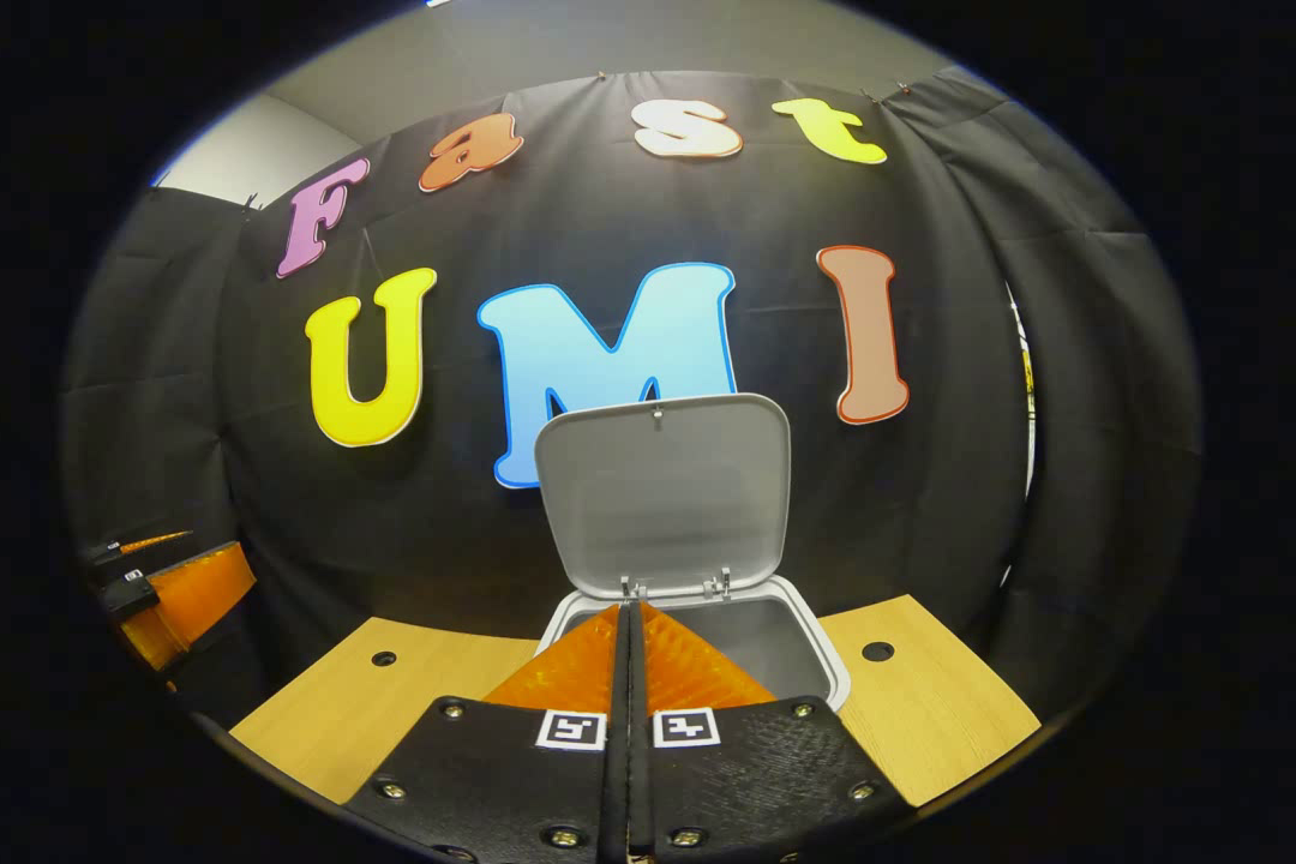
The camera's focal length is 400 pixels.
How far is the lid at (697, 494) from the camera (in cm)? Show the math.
True span ≈ 18.6 cm
Edge pixels: (545, 509), (788, 486)
Span in pixels = √((788 − 545)² + (509 − 486)²) = 244 px
Depth = focal length × true span / span in pixels = 400 × 18.6 / 244 = 30.5 cm
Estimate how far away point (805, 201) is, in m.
0.405
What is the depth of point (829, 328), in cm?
44.8
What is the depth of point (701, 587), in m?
0.319
